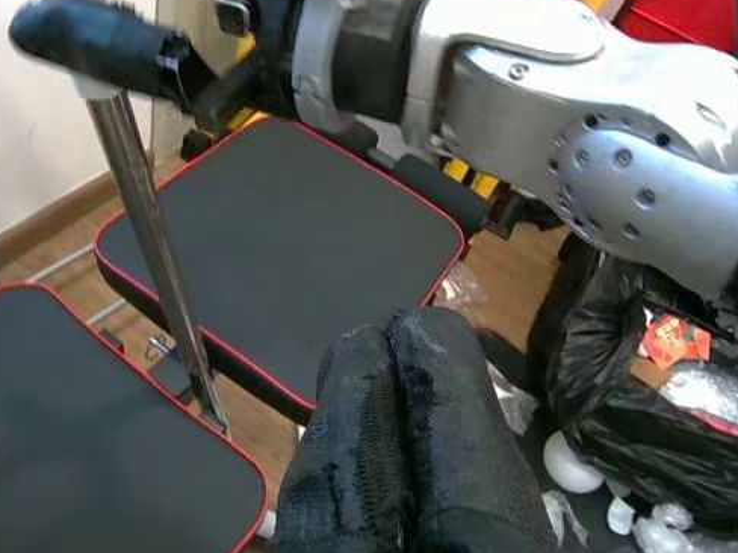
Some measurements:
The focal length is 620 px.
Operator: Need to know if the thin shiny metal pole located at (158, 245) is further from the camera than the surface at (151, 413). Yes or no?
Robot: no
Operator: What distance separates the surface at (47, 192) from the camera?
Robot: 102.8 centimetres
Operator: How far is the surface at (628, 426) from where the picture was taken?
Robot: 98.0 centimetres
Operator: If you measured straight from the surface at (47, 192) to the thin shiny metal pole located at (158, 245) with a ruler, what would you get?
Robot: 79.0 centimetres
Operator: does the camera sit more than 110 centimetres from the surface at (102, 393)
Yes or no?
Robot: no
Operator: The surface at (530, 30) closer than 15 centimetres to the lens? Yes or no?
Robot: no
